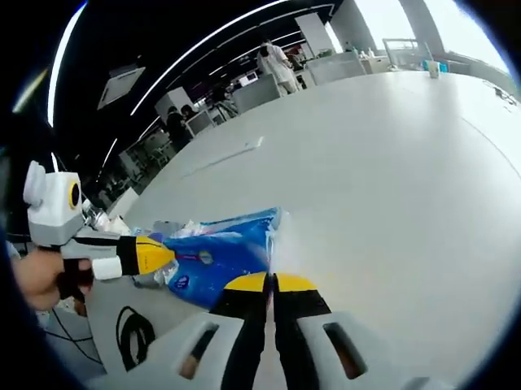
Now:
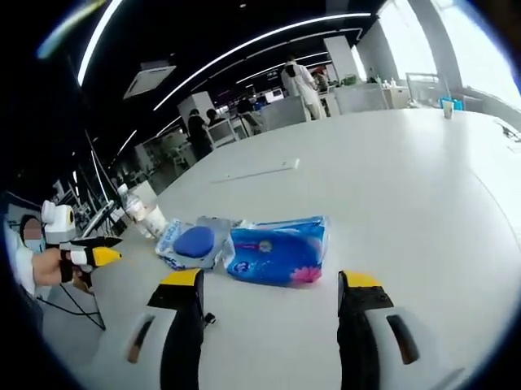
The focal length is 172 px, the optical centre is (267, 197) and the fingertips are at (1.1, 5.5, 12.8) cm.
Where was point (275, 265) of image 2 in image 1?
[217, 278]
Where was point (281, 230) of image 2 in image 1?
[220, 234]
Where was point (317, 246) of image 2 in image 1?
[259, 253]
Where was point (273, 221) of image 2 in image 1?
[225, 218]
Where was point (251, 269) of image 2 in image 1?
[191, 285]
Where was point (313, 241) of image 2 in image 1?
[254, 248]
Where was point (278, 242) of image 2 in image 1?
[217, 251]
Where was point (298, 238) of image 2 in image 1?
[237, 245]
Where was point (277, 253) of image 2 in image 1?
[218, 264]
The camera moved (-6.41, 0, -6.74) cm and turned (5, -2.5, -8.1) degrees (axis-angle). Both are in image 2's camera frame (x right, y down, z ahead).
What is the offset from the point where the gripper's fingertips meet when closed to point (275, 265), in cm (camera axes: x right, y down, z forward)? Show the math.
Same point in image 1: (217, 278)
Lens distortion: too large to triangulate
Depth ≈ 20.0 cm
Right of the camera ≈ 1.0 cm
Down from the camera ≈ 8.4 cm
From the fingertips = (right, down, depth) - fingertips = (1.0, 8.4, 20.0) - (1.1, 5.5, 12.8) = (-0.1, 2.9, 7.2) cm
Between the fingers? no
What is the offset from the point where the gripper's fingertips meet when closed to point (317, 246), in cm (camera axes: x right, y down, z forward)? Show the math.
Same point in image 1: (259, 253)
Lens distortion: small
Corrected for the turn = (259, 253) rotated by (-5, 2.5, 8.1) degrees = (257, 269)
Disparity in x = 257 - 317 = -60 px
Pixels from centre = 257 - 267 = -10 px
Depth = (focal length · move right - pixels from centre · move ahead) / disparity = (172 · (-6.41) - (-10) · (-6.74)) / (-60) = (-1102.52 - 67.4) / (-60) = -1169.92 / (-60) = 19.5 cm
Right of the camera ≈ 6.0 cm
Down from the camera ≈ 5.9 cm
From the fingertips = (right, down, depth) - fingertips = (6.0, 5.9, 19.5) - (1.1, 5.5, 12.8) = (4.9, 0.4, 6.7) cm
Between the fingers? no
